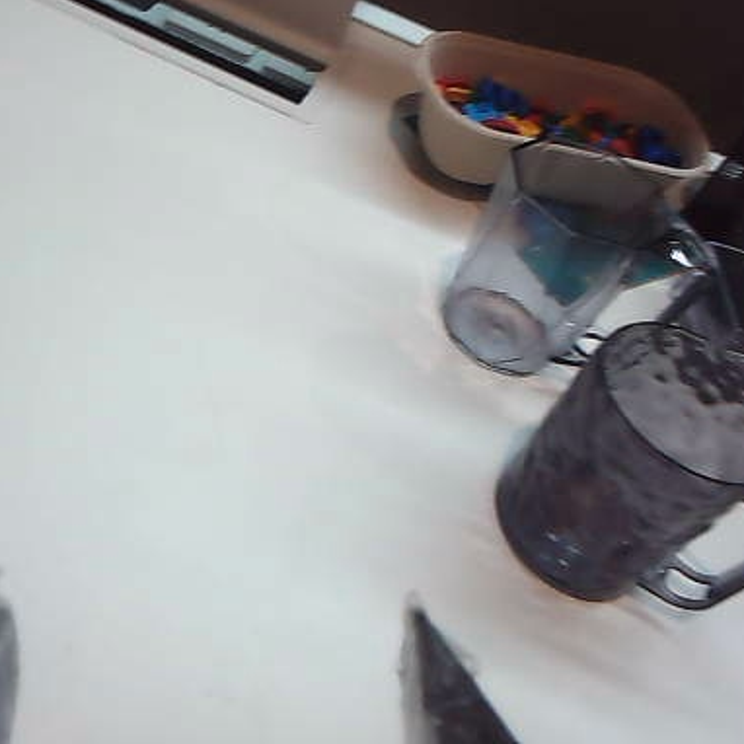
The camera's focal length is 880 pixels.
Q: In the left-right direction, how far is the dark mug near (x=614, y=519) from the fingers? Report lengths in mm. A rough figure will do. Use a full sentence.
A: To be in line with the dark mug near (x=614, y=519), the fingertips should slide 132 millimeters to the right.
Q: What's the approach distance from the fingertips to the dark mug near (x=614, y=519)? Report lengths in mm. A rough figure will do. Use a full sentence.
A: Along the gripper's pointing direction, the dark mug near (x=614, y=519) lies ahead of the fingertips by 183 millimeters.
